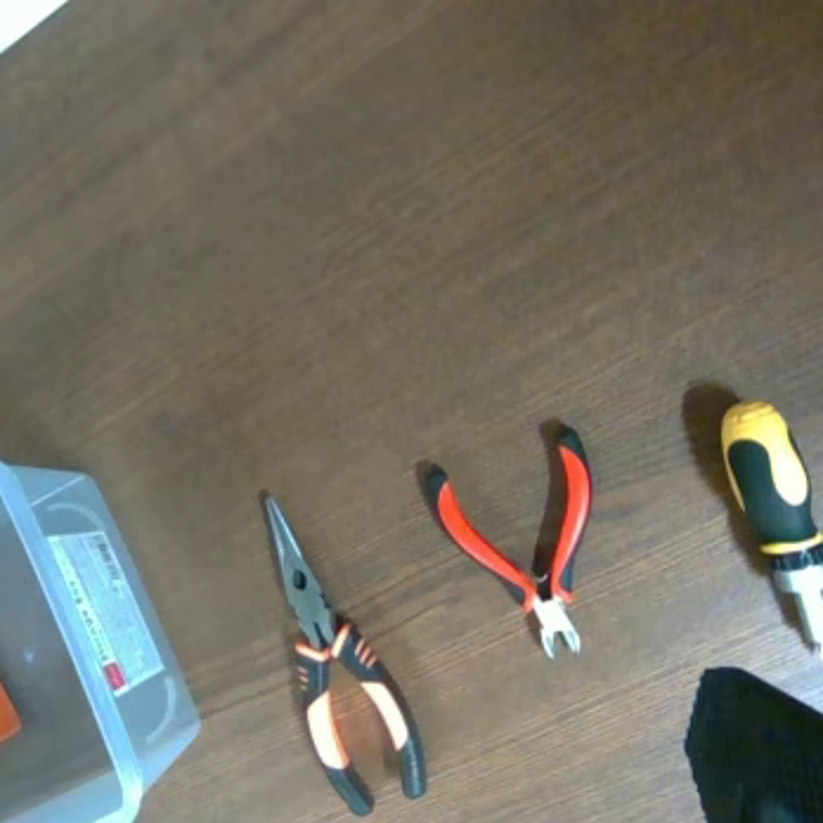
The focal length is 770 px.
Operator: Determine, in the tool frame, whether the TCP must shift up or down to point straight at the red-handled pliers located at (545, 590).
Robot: down
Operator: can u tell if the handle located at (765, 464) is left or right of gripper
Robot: right
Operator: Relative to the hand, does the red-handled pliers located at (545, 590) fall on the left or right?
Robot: right
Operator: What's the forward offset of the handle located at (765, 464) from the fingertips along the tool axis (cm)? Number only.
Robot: 22.3
